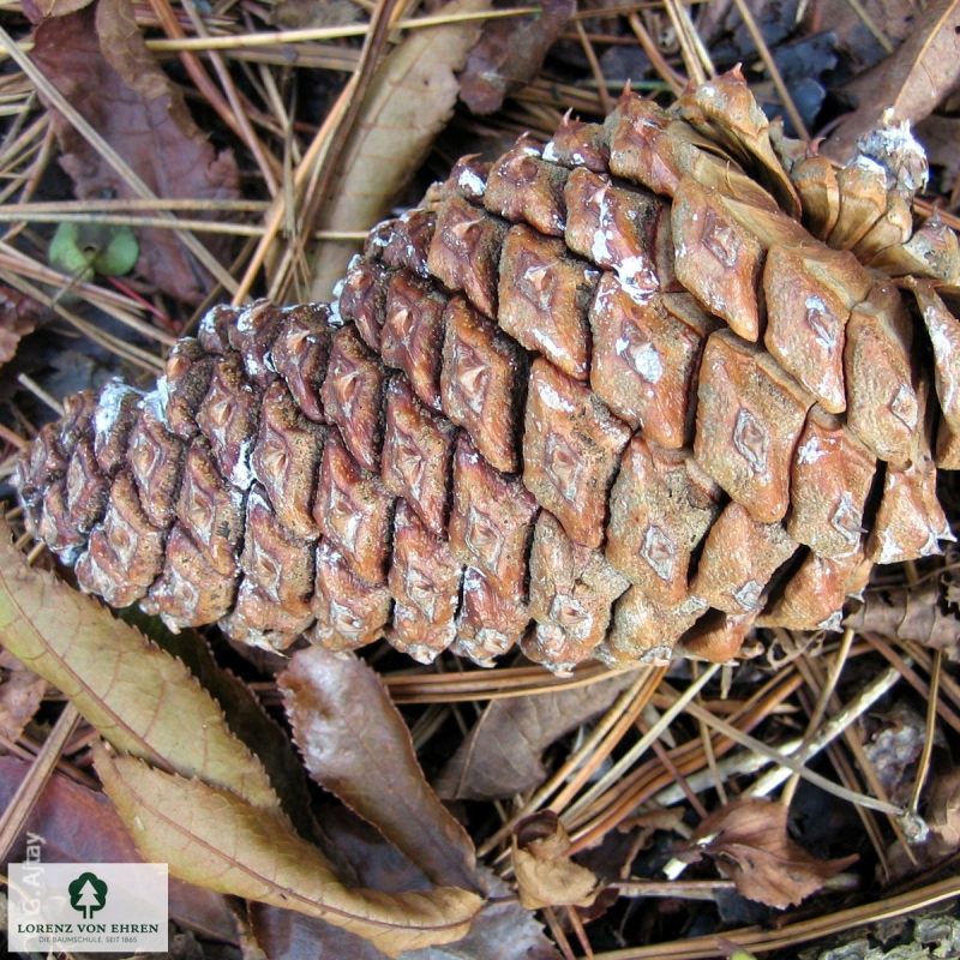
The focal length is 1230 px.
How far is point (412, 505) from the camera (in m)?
0.15
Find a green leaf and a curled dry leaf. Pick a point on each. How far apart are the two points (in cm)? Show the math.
Green leaf: at (93, 250), depth ≈ 20.0 cm
Curled dry leaf: at (371, 760), depth ≈ 18.0 cm
Offset across the image ≈ 9.1 cm
Depth offset = 20.0 - 18.0 = 2.0 cm
Total distance = sqrt(offset across the image^2 + depth offset^2) = sqrt(9.1^2 + 2.0^2) = 9.3 cm
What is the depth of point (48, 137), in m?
0.20
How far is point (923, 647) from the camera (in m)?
0.18
